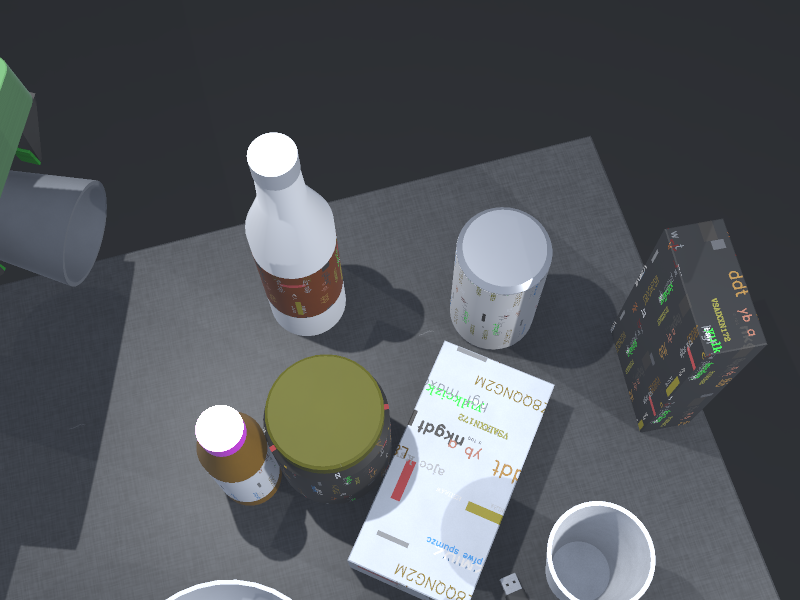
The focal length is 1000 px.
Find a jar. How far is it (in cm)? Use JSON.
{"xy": [329, 428], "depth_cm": 65.4}
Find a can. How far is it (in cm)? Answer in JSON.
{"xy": [498, 276], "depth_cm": 67.8}
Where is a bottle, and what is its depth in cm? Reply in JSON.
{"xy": [293, 240], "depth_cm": 64.9}
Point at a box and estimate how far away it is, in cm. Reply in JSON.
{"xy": [451, 476], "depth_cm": 71.1}
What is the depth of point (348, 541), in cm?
73.3
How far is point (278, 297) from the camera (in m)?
0.73
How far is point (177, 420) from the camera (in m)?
0.77
